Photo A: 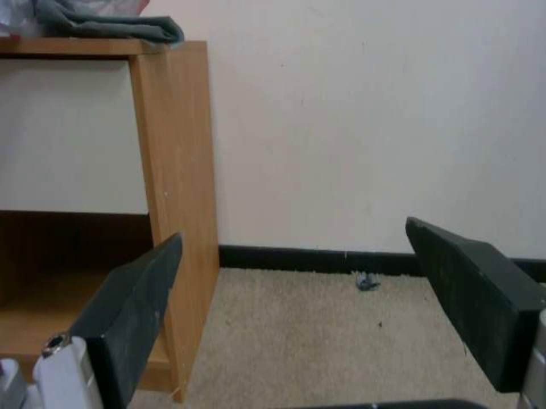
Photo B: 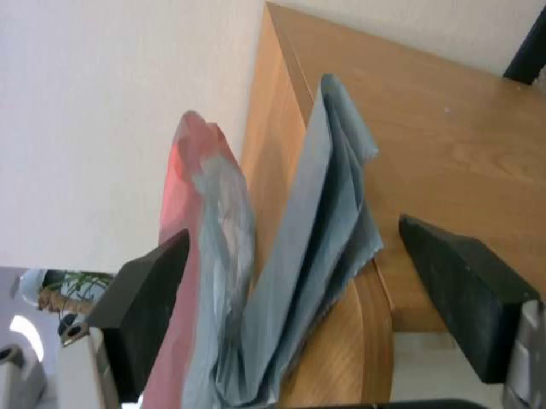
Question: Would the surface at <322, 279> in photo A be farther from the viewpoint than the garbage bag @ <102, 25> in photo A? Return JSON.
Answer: {"result": true}

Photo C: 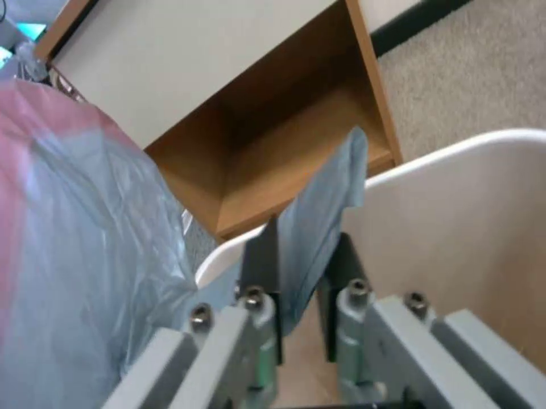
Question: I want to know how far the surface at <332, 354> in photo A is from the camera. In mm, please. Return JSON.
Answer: {"result_mm": 595}

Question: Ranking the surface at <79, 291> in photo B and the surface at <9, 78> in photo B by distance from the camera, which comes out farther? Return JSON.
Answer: {"result": "surface at <79, 291> in photo B"}

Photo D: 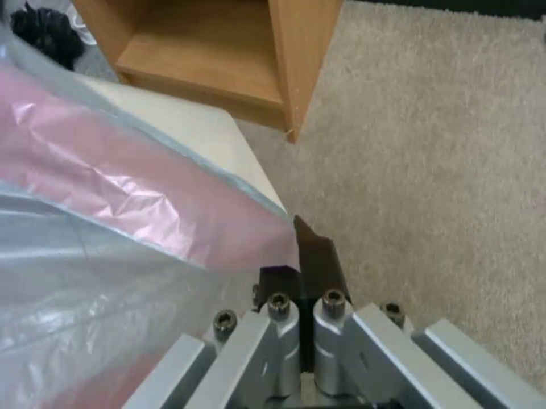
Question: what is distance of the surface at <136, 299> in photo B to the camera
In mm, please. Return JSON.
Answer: {"result_mm": 86}

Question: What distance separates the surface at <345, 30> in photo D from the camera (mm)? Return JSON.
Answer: {"result_mm": 595}

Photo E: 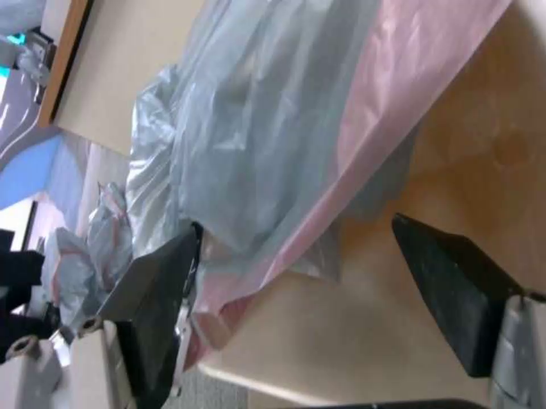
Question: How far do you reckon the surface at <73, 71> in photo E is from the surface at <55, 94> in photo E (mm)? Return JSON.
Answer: {"result_mm": 40}

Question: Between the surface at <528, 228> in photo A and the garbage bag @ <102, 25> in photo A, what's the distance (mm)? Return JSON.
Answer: {"result_mm": 1023}

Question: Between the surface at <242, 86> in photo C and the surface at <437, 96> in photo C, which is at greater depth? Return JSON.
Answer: {"result": "surface at <242, 86> in photo C"}

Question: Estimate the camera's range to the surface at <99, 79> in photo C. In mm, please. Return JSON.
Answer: {"result_mm": 391}

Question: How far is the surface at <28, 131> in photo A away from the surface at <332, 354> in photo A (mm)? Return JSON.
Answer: {"result_mm": 594}

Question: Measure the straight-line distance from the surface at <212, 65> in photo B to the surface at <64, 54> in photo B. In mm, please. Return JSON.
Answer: {"result_mm": 181}

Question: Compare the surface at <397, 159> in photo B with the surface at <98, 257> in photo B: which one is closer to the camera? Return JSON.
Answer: {"result": "surface at <397, 159> in photo B"}

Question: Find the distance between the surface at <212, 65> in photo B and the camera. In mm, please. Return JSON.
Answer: {"result_mm": 374}

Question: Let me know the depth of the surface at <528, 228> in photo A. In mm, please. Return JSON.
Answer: {"result_mm": 752}

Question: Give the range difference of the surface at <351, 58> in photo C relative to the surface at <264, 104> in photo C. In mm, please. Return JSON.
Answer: {"result_mm": -116}

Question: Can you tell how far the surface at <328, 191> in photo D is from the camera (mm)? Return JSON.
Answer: {"result_mm": 464}

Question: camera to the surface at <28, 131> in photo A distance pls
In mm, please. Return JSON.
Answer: {"result_mm": 348}

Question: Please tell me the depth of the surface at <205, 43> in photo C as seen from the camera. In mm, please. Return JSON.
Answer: {"result_mm": 361}

